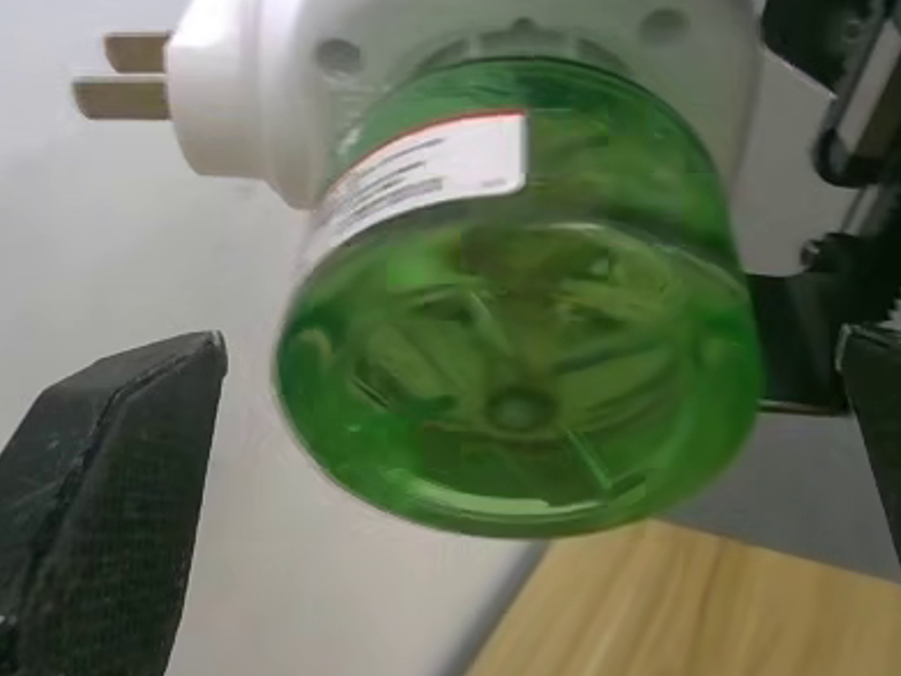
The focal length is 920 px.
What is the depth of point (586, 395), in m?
0.092
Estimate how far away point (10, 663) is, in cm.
5.6
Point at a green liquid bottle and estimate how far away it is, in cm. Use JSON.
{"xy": [519, 342], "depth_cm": 8.8}
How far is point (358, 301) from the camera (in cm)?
8.7
